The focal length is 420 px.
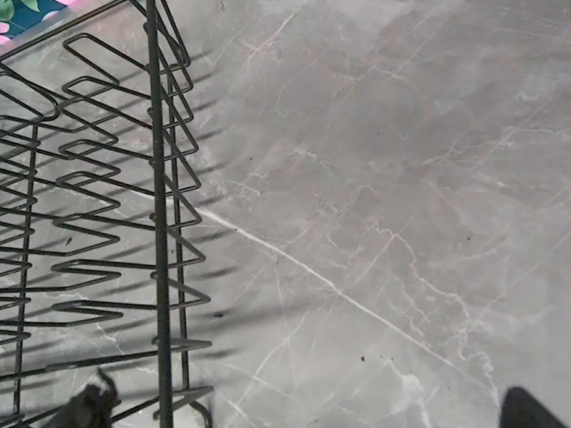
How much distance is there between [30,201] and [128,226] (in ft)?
0.361

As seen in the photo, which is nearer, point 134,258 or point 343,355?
point 343,355

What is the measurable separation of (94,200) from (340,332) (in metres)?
0.237

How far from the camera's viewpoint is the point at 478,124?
9.85 inches

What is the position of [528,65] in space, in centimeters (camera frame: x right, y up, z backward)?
(15.0, 8.6, -24.5)

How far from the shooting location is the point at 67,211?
376 mm

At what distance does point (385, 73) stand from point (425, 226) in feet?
0.340

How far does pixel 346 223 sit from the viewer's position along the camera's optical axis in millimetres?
273

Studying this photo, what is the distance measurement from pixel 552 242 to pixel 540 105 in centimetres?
7.6

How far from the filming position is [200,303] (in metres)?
0.305

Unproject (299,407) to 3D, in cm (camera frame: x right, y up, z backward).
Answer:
(1.0, -10.8, -26.4)

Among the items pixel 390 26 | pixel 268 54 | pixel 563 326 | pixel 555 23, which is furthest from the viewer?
pixel 268 54

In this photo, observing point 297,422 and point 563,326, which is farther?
point 297,422

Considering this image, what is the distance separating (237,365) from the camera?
0.285 metres

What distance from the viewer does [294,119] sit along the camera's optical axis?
30.2cm

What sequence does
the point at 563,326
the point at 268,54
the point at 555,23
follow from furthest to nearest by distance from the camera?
1. the point at 268,54
2. the point at 555,23
3. the point at 563,326

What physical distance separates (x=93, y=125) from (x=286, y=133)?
0.514ft

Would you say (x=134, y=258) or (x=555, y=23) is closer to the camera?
(x=555, y=23)

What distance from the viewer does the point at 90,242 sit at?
0.358 meters

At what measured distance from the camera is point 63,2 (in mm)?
467

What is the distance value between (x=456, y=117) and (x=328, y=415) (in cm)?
18.7

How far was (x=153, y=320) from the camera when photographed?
318mm

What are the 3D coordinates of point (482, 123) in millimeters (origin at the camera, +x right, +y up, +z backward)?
(122, 53, -250)
